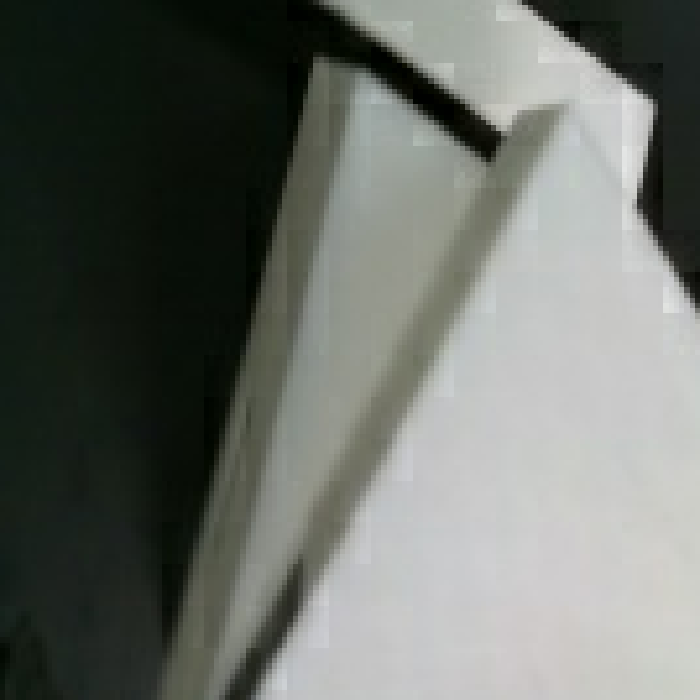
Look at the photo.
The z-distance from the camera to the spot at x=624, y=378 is 9.7 cm.
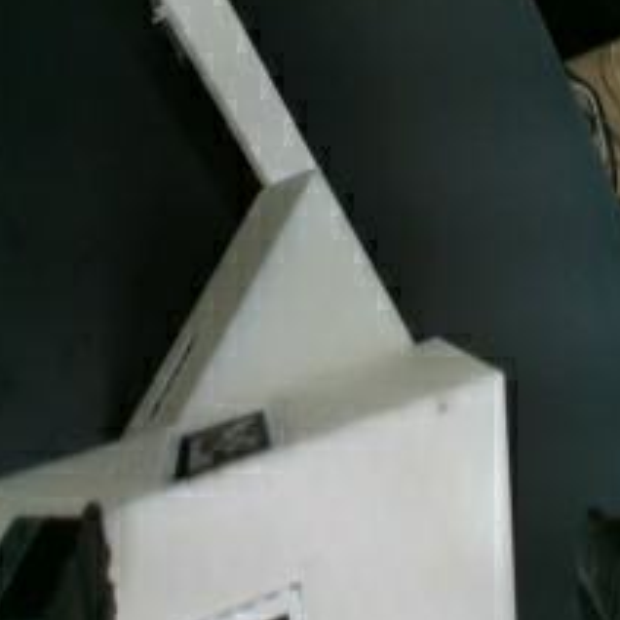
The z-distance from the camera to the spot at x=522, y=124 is 28.0 cm.
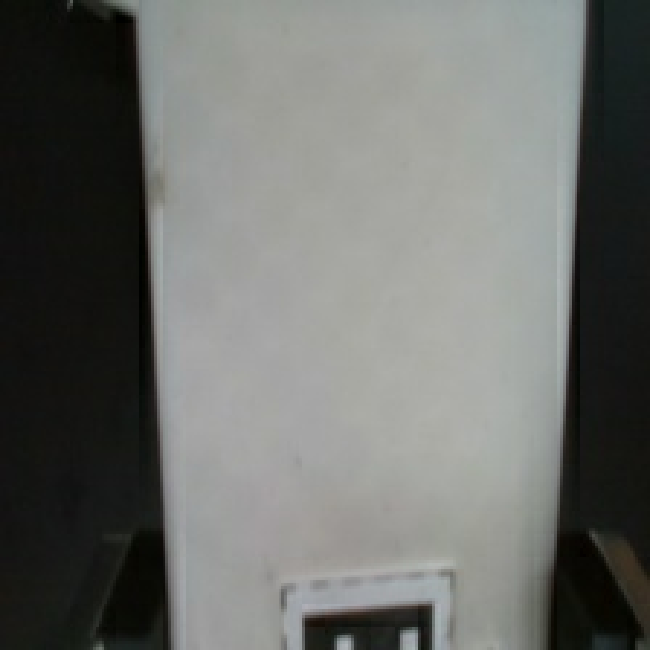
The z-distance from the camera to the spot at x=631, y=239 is 26.5 cm.
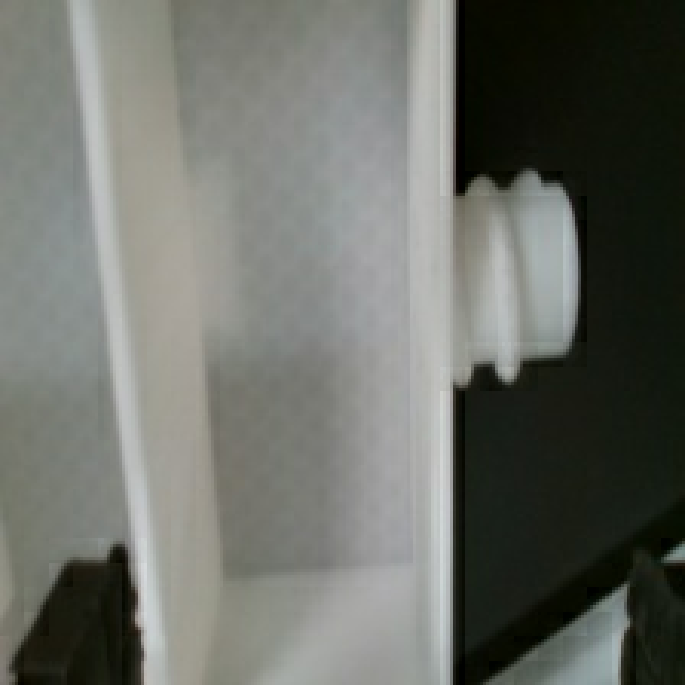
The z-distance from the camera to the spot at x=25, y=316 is 14.1 cm.
